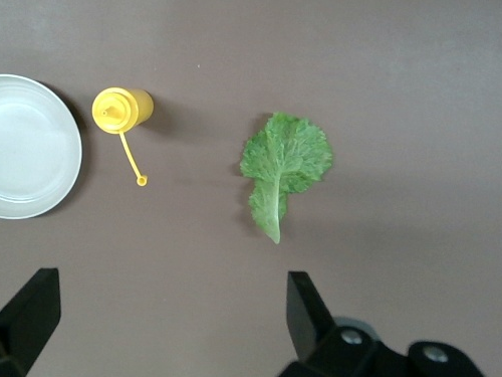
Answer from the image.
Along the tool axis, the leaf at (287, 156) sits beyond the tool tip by 14.3 inches.
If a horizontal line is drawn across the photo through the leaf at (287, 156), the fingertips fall below it.
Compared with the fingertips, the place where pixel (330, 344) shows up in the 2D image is lower.
